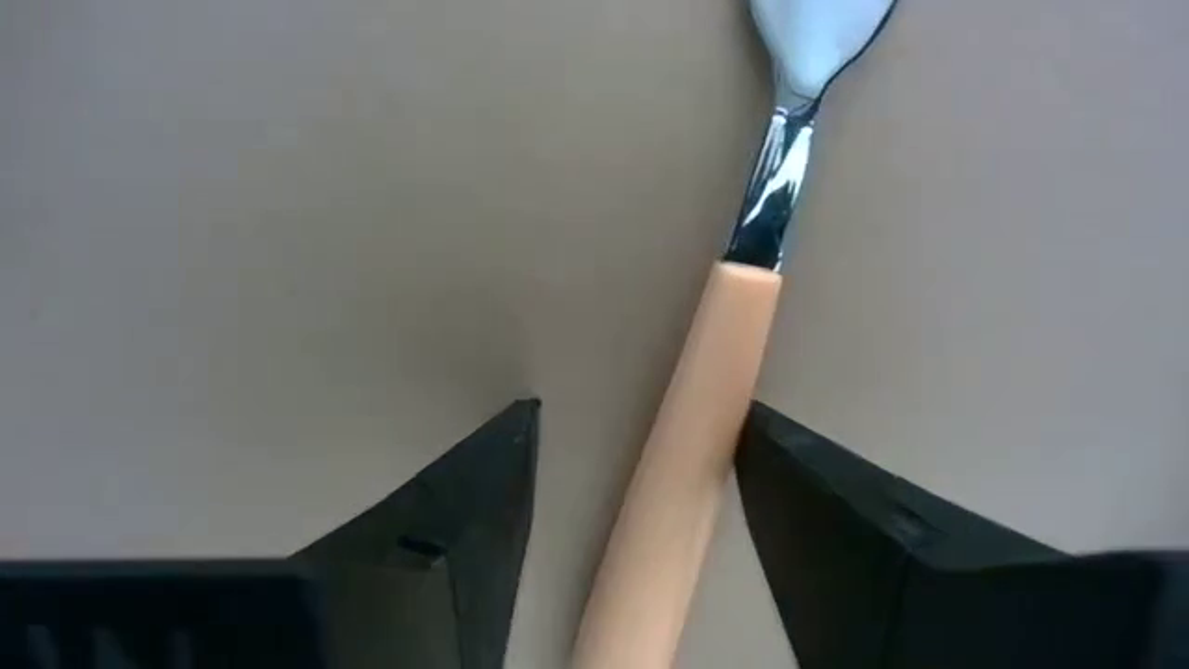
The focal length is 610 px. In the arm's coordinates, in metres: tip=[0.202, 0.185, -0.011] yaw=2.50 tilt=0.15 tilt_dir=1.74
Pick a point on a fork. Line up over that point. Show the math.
Fork: at (705, 419)
Going straight down, the gripper lands at: (650, 434)
Offset right in the image ≈ 0.009 m
Offset up in the image ≈ 0.005 m
Image right, in the arm's axes = (cos(yaw), sin(yaw)) = (cos(2.50), sin(2.50)) = (-0.801, 0.598)
Image up, in the arm's axes = (-sin(yaw), cos(yaw)) = (-0.598, -0.801)
Move = offset right × image right + offset up × image up = 0.009 × (-0.801, 0.598) + 0.005 × (-0.598, -0.801) = (-0.010, 0.001) m
Goal = tip + move = (0.202, 0.185) + (-0.010, 0.001) = (0.192, 0.186) m
Length of the move = √((-0.010)² + 0.001²) = 0.010 m
Lined up before moving (within 0.02 m)? 0.010 < 0.02, so yes
